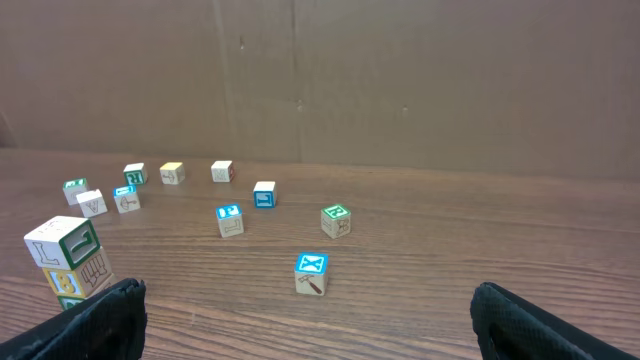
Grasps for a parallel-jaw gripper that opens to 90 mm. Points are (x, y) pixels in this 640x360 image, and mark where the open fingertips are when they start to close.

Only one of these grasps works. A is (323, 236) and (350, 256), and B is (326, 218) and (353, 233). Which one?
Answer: B

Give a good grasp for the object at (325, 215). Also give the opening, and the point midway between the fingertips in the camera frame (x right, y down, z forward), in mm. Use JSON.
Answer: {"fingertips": [[319, 232], [352, 220]], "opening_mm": 52, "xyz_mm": [26, 64, 433]}

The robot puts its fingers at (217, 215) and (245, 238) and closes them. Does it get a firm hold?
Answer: Yes

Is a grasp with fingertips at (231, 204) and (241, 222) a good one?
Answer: No

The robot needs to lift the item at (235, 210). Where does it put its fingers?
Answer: [[211, 230], [250, 221]]

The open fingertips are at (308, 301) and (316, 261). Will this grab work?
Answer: Yes

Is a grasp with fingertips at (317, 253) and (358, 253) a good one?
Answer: No

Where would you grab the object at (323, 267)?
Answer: [[288, 276], [338, 282]]

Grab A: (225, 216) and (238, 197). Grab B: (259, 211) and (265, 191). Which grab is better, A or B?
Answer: B

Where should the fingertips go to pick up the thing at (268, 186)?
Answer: [[244, 201], [288, 200]]

